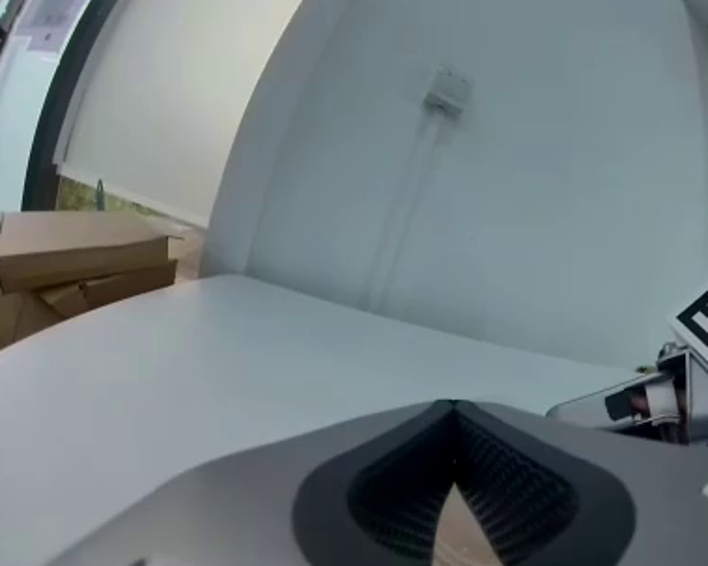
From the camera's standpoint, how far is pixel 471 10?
0.46 m

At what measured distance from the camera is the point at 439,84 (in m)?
0.50

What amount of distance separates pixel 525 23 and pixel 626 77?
0.40 m

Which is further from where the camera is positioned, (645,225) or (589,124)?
(645,225)

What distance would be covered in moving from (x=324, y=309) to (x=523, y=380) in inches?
15.25

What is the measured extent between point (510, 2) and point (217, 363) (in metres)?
0.95

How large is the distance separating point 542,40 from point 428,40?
1.066 ft

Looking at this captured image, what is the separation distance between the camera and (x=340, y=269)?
0.62 m

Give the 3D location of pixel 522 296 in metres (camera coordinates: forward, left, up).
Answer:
(0.630, -0.422, -0.040)

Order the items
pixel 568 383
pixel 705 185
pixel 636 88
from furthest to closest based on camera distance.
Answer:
pixel 705 185, pixel 636 88, pixel 568 383

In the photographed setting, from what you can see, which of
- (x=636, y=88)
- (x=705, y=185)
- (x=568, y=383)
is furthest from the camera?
(x=705, y=185)

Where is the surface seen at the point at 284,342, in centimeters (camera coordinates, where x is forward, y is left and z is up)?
(39.1, 9.4, -7.9)

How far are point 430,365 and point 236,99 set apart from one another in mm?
979

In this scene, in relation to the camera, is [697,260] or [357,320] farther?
[697,260]

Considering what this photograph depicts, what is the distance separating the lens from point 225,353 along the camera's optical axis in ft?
1.07

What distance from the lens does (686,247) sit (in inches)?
23.09

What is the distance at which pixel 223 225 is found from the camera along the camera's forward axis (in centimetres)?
57.9

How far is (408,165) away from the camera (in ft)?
1.84

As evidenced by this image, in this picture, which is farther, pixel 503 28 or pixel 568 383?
pixel 503 28

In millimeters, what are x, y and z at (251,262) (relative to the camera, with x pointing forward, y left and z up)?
(611, 216, 41)

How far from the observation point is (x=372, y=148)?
1.820ft

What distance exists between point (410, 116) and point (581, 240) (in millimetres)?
566

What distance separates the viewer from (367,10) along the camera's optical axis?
1.555ft
